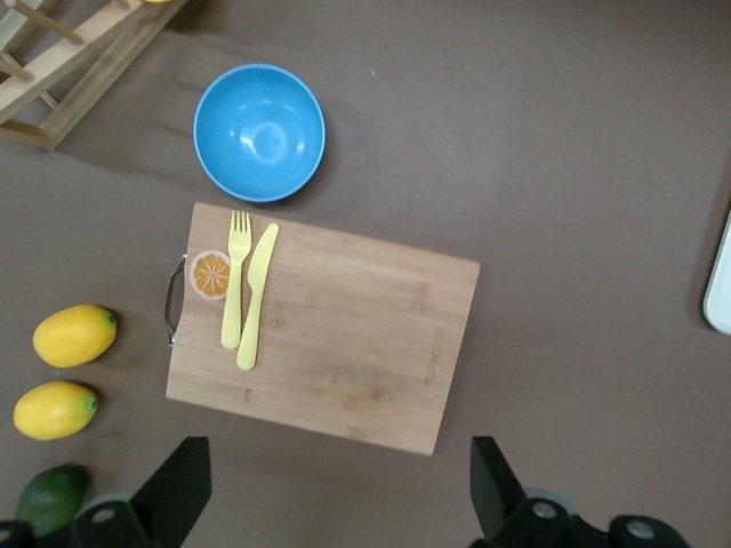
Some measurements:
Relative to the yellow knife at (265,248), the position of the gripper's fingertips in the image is lower.
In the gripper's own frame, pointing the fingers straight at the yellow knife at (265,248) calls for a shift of 4.3 in to the left and 2.6 in up.
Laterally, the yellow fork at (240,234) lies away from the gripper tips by 5.3 in to the left.
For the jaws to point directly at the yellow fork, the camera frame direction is up.
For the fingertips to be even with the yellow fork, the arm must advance 13.5 in.
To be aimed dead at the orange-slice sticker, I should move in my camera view up.
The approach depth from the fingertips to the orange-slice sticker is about 13.7 in.
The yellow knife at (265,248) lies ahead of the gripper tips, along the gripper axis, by 13.6 in.
